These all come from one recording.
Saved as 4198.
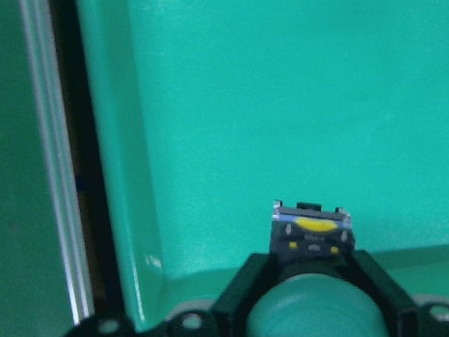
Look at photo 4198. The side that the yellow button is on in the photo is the right.
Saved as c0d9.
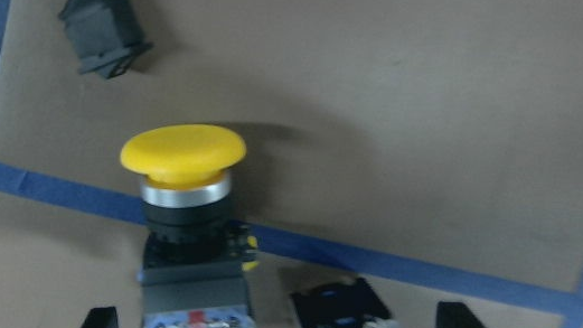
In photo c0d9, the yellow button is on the left.
